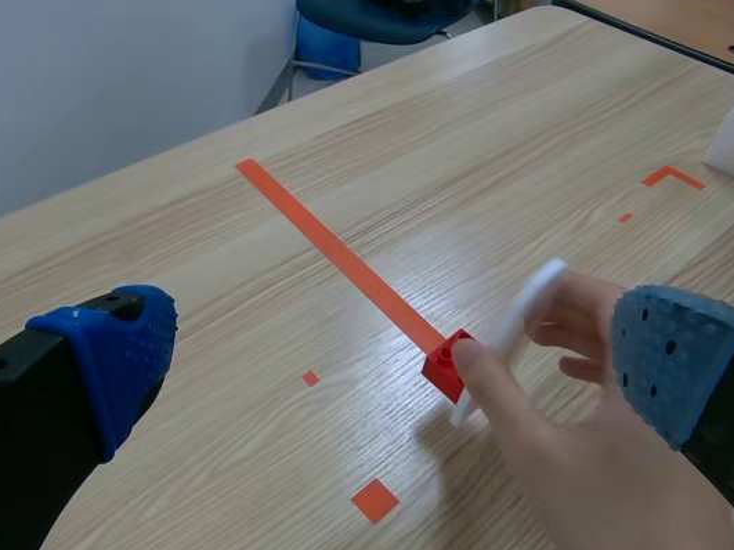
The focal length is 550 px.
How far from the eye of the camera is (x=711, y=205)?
1.581 feet

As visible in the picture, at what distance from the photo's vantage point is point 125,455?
12.56 inches

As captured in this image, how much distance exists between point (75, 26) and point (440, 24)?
88.3cm

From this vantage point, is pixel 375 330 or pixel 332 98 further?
pixel 332 98

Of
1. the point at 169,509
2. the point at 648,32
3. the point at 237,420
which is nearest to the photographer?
the point at 169,509

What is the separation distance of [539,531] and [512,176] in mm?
315

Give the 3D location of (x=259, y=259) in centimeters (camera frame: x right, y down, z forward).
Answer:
(-8.6, -1.2, 42.9)

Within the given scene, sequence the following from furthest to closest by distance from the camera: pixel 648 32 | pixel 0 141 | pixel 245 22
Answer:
pixel 245 22, pixel 0 141, pixel 648 32

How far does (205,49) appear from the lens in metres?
1.318

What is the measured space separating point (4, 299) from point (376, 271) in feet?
0.921

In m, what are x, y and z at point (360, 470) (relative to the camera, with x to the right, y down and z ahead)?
(-0.004, 0.115, 0.316)

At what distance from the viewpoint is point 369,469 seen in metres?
0.316

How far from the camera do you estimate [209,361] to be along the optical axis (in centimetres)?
36.5

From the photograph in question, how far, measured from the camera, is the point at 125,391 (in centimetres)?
9.4

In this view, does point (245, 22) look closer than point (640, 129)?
No

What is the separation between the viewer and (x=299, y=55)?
5.968ft

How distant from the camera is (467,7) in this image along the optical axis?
144.1 cm

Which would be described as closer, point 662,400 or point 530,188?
point 662,400

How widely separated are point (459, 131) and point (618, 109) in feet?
0.591

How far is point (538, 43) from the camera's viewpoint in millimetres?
683

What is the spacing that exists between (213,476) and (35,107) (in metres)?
0.802

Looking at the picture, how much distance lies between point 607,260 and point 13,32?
2.857ft

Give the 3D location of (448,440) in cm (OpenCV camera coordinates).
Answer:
(4.9, 10.1, 33.0)
